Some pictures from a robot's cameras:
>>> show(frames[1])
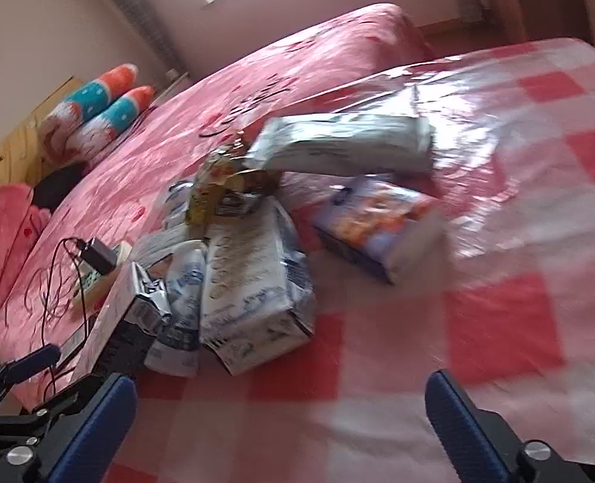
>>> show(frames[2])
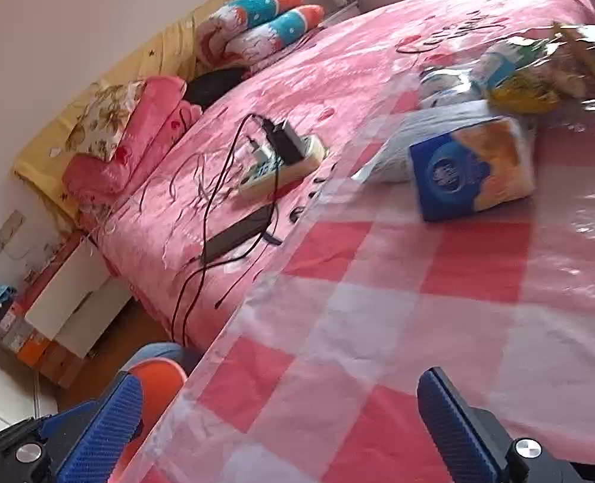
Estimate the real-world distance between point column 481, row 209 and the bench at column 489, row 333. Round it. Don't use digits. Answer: Eight centimetres
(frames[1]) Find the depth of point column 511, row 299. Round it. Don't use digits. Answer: Sixteen centimetres
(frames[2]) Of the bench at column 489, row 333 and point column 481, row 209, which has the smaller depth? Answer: The bench at column 489, row 333
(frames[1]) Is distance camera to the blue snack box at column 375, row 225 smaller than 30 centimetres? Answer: Yep
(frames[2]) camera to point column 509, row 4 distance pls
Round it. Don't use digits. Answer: Seventy-four centimetres
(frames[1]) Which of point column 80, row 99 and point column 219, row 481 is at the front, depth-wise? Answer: Point column 219, row 481
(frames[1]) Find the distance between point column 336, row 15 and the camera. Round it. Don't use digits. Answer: Two hundred twenty-two centimetres
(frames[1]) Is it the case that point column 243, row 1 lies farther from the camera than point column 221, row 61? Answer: Nope
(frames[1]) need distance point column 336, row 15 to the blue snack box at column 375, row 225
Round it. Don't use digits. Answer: Two hundred fifty-seven centimetres
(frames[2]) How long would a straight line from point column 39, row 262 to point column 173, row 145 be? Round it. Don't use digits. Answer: One hundred four centimetres
